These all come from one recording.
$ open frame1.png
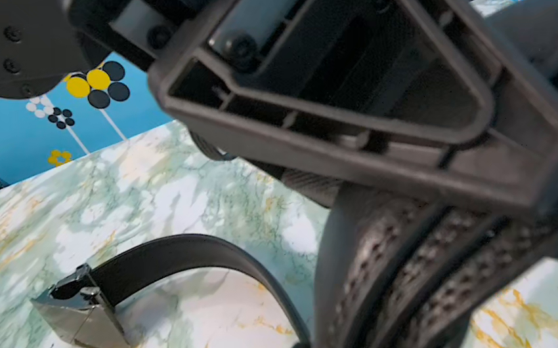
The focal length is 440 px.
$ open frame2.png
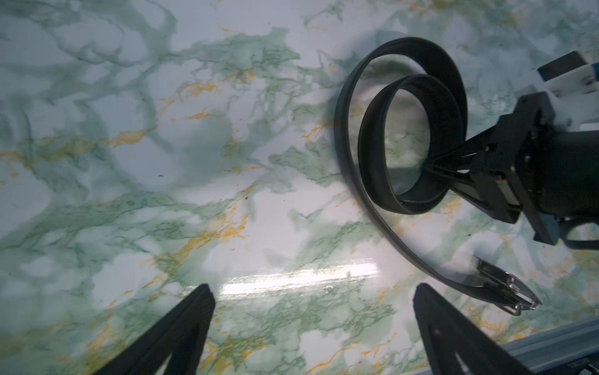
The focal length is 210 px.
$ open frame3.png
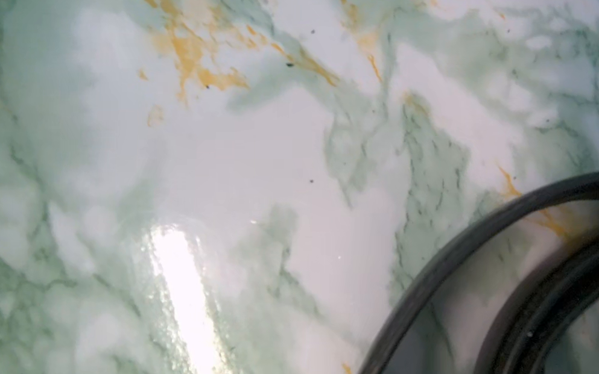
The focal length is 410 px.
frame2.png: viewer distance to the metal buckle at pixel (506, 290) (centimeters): 26.7
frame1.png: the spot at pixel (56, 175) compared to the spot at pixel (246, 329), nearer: spot at pixel (246, 329)
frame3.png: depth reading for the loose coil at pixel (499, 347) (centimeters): 10.4
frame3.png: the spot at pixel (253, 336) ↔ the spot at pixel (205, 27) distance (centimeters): 9.4
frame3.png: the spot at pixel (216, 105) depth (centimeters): 14.4
